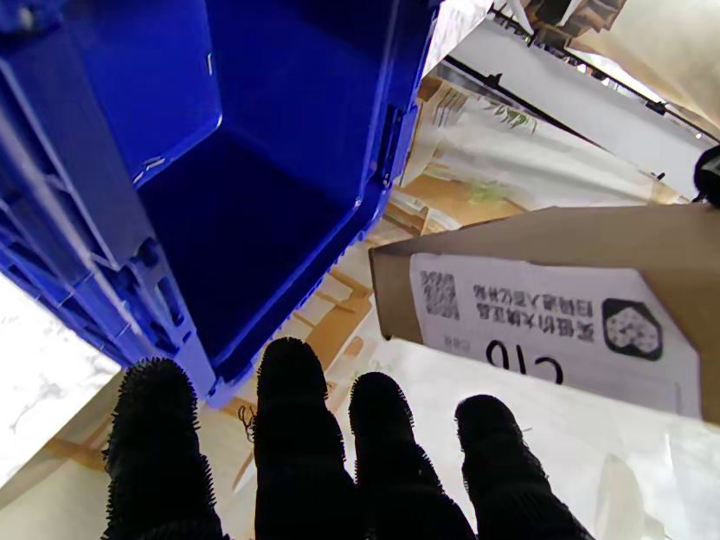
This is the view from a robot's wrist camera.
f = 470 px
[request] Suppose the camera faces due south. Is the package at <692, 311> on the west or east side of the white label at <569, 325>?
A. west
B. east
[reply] A.
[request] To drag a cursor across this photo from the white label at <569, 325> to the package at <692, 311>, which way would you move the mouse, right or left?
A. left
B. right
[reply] B.
